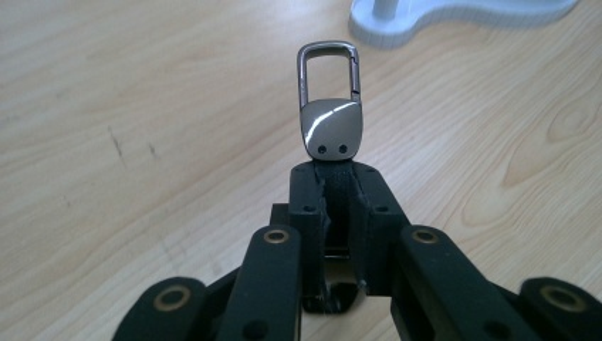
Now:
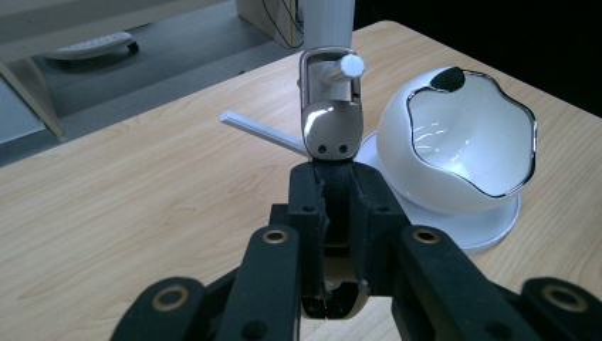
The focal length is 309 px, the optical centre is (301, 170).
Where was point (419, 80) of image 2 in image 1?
out of view
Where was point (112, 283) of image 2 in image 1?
[175, 48]
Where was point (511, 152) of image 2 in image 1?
out of view
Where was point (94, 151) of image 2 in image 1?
out of view
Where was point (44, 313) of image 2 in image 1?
[115, 69]
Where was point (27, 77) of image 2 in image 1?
out of view
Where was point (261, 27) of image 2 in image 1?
out of view
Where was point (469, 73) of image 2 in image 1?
out of view
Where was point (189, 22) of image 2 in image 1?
out of view
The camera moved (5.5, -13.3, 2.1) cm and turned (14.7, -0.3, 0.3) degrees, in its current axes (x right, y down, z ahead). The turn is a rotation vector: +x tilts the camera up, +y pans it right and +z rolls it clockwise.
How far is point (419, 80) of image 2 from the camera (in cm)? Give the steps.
Match in image 1: out of view, so can't triangulate
Depth by eye: about 26.4 cm
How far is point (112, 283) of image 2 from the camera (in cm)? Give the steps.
Match in image 1: (175, 48)
Lens distortion: small
With the camera's turn undone = (175, 48) rotated by (-14.7, 0.3, -0.3) degrees = (184, 134)
Parallax in y = 134 - 283 = -149 px
Pixels from centre = 134 - 170 = -36 px
Depth = (focal length * move down - pixels from centre * move ahead) / parallax = (309 * (-13.3) - (-36) * 2.1) / (-149) = (-4109.7 - (-75.6)) / (-149) = -4034.1 / (-149) = 27.1 cm
